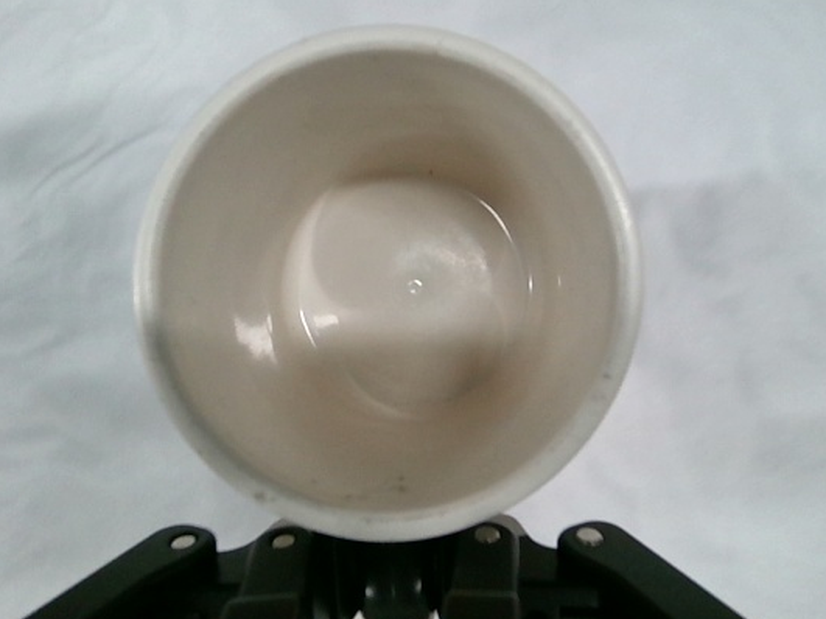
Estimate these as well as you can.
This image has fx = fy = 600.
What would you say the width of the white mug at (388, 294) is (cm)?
Close to 9.7 centimetres.
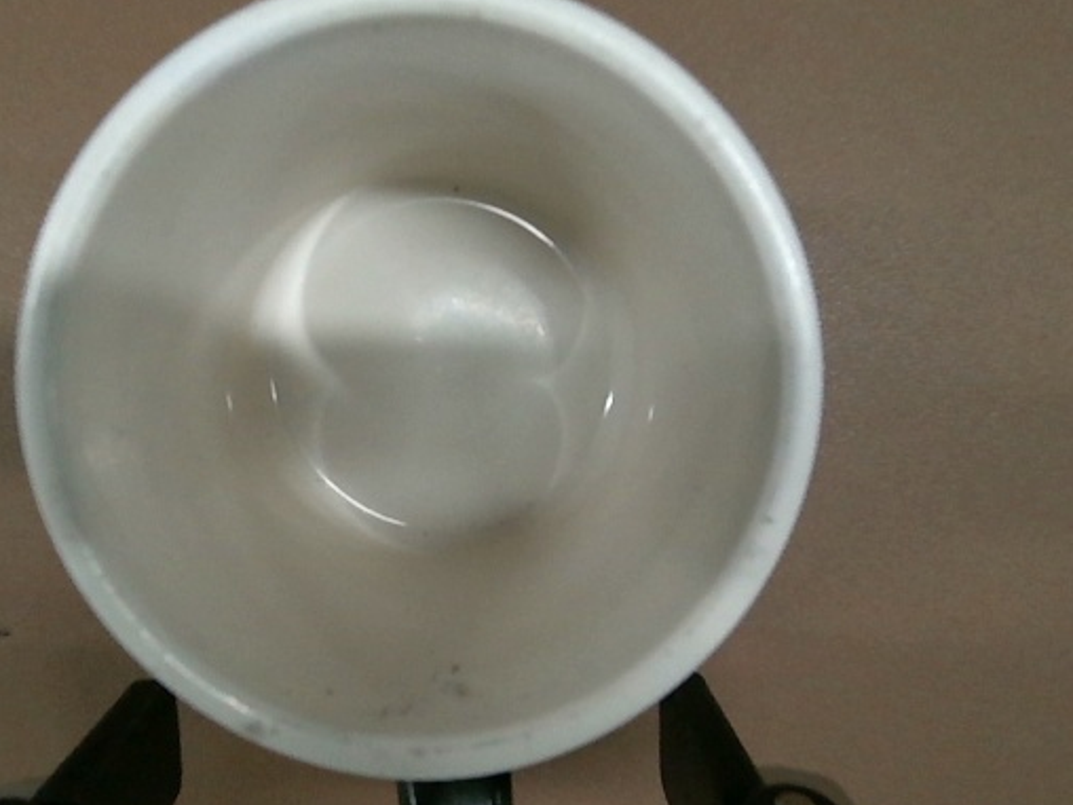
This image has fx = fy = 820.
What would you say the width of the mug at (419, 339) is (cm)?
Close to 9.8 centimetres.
